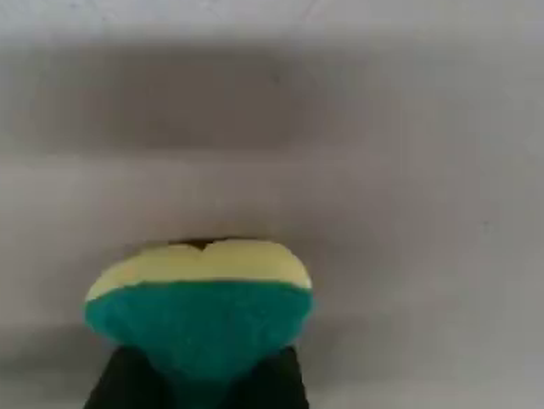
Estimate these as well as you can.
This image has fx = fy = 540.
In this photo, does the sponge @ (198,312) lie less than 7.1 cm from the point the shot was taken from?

Nope

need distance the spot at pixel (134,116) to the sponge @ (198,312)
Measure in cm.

5.7 cm

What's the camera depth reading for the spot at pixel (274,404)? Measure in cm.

11.6 cm

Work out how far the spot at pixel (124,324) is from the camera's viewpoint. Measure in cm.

13.3 cm

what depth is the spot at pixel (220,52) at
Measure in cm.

14.5 cm

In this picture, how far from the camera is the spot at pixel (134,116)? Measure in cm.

14.6 cm

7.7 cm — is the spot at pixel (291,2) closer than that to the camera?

Nope

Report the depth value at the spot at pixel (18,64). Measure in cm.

13.7 cm

